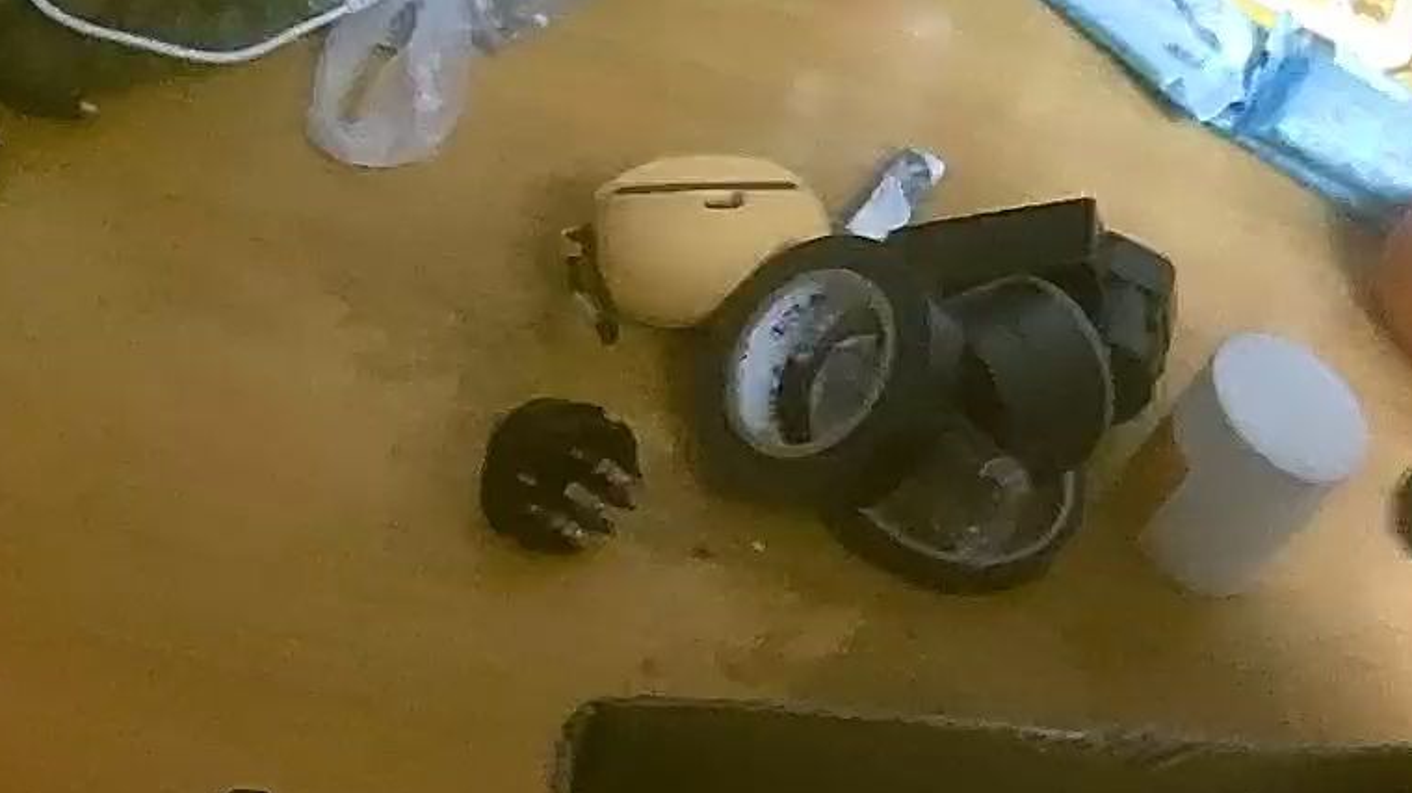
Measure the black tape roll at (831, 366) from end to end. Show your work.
Real size ≈ 7.2 cm
Edge pixels: (806, 504), (854, 236)
Size in pixels = sqrt((854 - 806)^2 + (504 - 236)^2) = 272 px
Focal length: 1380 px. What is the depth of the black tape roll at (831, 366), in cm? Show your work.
Depth = focal length * real size / size in pixels = 1380 * 7.2 / 272 = 36.5 cm
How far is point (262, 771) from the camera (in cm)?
29.6
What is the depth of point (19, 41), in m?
0.372
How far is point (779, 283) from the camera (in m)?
0.367
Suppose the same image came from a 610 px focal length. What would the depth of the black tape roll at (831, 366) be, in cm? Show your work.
Depth = focal length * real size / size in pixels = 610 * 7.2 / 272 = 16.1 cm
